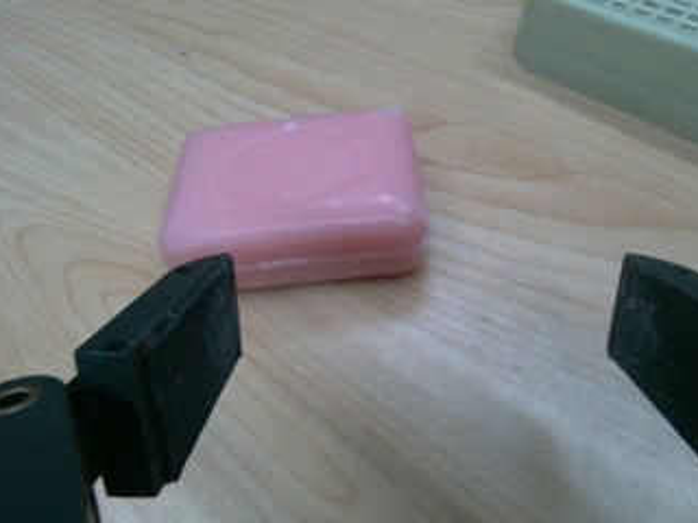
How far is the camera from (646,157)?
164 mm

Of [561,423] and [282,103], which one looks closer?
[561,423]

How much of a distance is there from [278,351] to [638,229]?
0.398ft

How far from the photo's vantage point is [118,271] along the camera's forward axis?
0.546 ft

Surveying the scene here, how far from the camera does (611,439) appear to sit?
0.379 ft

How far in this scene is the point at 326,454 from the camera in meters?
0.123

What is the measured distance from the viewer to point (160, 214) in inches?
7.05

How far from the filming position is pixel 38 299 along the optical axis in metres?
0.164

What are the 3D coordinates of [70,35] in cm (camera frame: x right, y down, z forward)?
(-14.5, -11.9, 25.9)

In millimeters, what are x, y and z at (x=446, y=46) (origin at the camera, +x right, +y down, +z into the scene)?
(45, -99, 216)

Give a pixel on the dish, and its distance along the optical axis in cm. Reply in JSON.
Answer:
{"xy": [688, 66], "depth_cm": 15.3}

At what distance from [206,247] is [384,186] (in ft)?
0.174

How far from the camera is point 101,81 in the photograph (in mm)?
232

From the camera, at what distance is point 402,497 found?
0.115m

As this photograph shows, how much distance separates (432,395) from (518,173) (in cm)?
8.8

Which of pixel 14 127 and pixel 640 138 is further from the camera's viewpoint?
pixel 14 127

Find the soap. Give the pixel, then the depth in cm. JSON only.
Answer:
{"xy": [295, 195], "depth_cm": 13.7}

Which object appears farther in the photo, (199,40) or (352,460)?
(199,40)

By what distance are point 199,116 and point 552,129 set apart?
0.481ft
